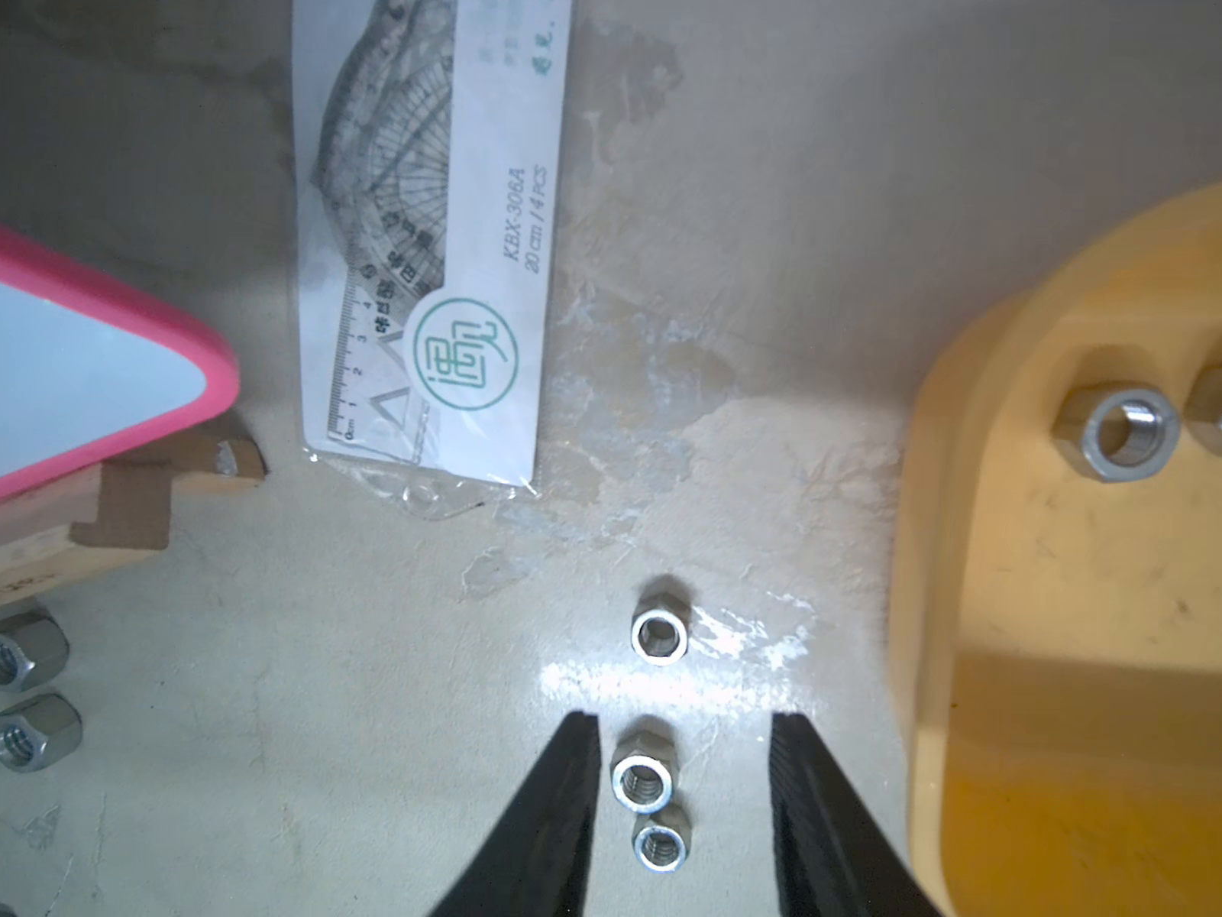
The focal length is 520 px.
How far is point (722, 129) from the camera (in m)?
0.148
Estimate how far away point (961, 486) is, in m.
0.094
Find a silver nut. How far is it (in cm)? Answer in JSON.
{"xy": [1118, 428], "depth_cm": 14.5}
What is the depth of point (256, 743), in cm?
20.4
